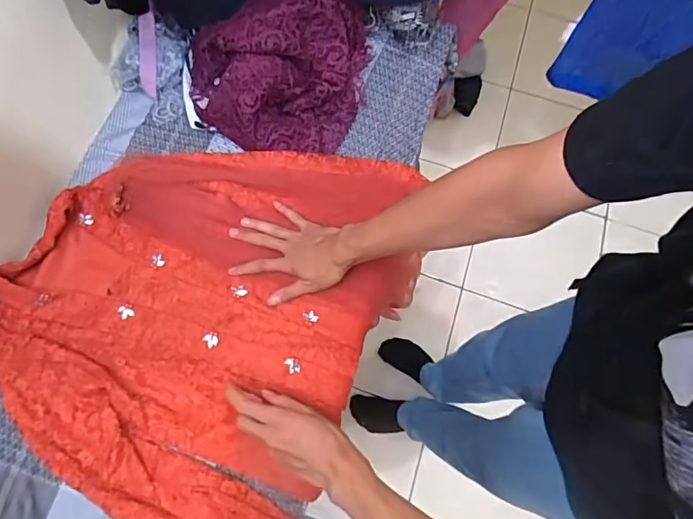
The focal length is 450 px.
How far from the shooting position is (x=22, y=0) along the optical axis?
1.524 feet

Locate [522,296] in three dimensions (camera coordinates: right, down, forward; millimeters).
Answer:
(533, 108, 1476)

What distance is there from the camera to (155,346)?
0.603 meters

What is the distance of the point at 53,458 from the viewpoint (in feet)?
1.759

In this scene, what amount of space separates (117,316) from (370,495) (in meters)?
0.404

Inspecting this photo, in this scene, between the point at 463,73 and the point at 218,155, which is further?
the point at 463,73

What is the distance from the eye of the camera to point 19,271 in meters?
0.574

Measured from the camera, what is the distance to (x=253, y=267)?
64.2 cm

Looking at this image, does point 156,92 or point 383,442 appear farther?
point 383,442

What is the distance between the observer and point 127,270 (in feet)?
2.059

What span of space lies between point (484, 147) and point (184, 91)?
1240 millimetres

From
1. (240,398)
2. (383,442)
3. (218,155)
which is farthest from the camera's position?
(383,442)

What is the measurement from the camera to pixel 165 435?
0.575 meters

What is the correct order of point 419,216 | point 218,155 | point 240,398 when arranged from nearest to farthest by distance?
point 419,216
point 240,398
point 218,155

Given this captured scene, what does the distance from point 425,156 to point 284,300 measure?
1.112 m

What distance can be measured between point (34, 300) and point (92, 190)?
17.7cm

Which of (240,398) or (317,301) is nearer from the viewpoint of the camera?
(240,398)

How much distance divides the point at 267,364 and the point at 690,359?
0.451 meters

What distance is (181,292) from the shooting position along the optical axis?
62.1cm

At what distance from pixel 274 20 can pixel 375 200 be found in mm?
305

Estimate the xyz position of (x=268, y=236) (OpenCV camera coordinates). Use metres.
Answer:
(-0.118, -0.036, 0.655)

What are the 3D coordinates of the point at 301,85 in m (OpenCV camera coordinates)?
(-0.072, -0.272, 0.675)

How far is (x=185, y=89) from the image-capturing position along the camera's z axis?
0.702 metres
